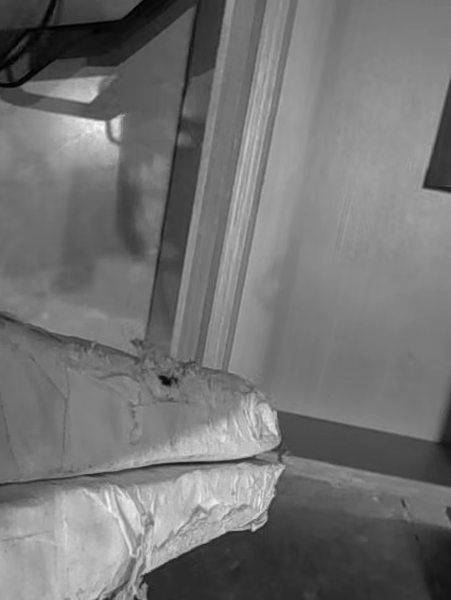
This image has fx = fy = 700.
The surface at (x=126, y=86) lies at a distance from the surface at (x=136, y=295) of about 26.8 centimeters.
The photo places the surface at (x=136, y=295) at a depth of 97.4 centimeters.
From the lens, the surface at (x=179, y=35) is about 90.0 centimeters away.
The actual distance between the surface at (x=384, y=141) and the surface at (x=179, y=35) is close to 40.7 centimeters.
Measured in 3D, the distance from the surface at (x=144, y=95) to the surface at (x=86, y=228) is 18.9 centimeters.
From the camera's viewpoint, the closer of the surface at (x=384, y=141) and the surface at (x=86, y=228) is the surface at (x=384, y=141).
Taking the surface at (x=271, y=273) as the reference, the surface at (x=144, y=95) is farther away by 27.9 centimeters.
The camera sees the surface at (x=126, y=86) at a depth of 90.5 centimeters.
